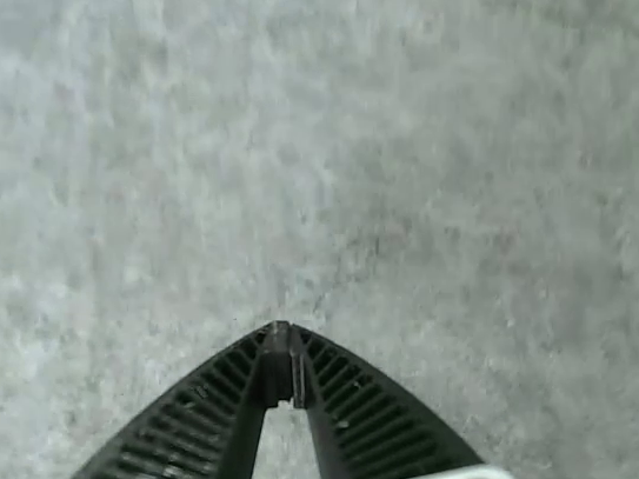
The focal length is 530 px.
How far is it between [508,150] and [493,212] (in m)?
0.018

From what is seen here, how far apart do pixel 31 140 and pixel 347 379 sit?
0.366 ft

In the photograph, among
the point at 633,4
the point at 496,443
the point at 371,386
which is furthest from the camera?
the point at 496,443

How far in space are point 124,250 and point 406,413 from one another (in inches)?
3.94

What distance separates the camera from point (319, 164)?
0.151m

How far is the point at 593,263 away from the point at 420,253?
0.164ft

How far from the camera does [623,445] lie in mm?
169

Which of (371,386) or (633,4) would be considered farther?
(633,4)

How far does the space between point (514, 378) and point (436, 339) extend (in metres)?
0.028

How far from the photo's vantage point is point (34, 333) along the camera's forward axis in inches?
6.35

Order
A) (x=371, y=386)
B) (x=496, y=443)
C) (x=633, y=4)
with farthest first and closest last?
(x=496, y=443) > (x=633, y=4) > (x=371, y=386)

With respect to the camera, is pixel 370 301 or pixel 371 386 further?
pixel 370 301

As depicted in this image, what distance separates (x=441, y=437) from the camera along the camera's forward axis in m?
0.085

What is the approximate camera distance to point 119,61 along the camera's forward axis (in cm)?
14.5

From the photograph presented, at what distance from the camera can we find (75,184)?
0.152m

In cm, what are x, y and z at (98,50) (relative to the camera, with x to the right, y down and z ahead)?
(-5.9, -5.1, 14.4)

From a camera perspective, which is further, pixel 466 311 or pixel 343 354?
pixel 466 311

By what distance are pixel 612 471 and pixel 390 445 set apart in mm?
127

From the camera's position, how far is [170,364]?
0.536 ft

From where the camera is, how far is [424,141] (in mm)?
149

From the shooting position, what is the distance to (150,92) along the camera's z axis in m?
0.147

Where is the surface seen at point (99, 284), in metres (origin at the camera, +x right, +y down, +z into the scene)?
(-0.065, 0.013, 0.158)

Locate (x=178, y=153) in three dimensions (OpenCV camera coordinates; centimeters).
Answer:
(-4.0, -2.4, 15.0)
